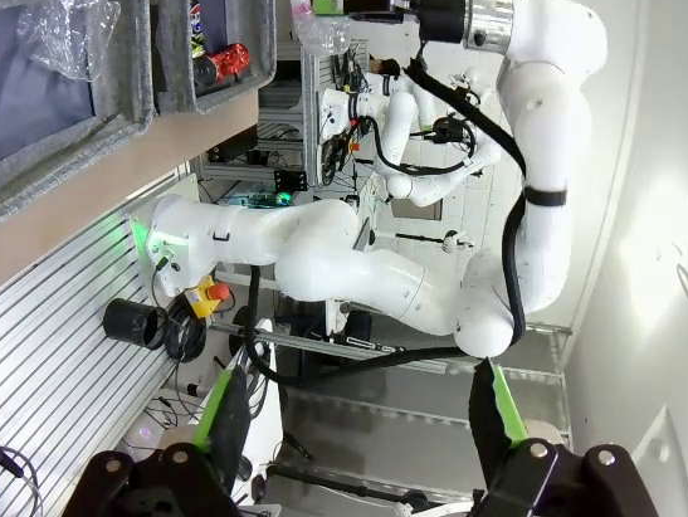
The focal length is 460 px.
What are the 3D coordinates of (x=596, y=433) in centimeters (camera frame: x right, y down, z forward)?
(179.2, 122.6, 271.8)

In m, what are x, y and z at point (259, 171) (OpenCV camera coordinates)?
(-0.394, -0.408, 2.092)

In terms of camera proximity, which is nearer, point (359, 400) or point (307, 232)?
point (307, 232)

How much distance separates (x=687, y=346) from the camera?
1.846 metres

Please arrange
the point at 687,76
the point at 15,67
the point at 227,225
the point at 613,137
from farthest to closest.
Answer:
the point at 613,137
the point at 687,76
the point at 227,225
the point at 15,67

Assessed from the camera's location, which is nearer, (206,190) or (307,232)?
(307,232)

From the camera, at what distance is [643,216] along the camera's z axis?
104.97 inches

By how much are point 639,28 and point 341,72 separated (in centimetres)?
252.6

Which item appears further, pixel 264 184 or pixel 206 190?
pixel 206 190

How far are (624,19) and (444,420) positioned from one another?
3.365m

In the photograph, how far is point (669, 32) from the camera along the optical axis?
2.227 m

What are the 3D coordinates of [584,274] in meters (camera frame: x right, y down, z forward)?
(2.078, 0.136, 3.578)

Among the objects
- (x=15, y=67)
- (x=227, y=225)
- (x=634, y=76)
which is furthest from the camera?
(x=634, y=76)

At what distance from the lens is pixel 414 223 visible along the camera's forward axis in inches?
136.04

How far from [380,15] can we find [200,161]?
1.873m

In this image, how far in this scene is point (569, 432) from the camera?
310.7 cm

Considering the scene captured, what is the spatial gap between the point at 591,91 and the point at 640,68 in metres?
0.469

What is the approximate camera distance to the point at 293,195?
80.87 inches

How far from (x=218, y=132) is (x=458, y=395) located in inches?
118.26

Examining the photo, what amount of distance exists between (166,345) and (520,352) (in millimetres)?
3326

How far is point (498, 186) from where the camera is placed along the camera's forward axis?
3.412 m

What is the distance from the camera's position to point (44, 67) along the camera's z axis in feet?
1.292

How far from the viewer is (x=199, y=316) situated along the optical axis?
0.997m
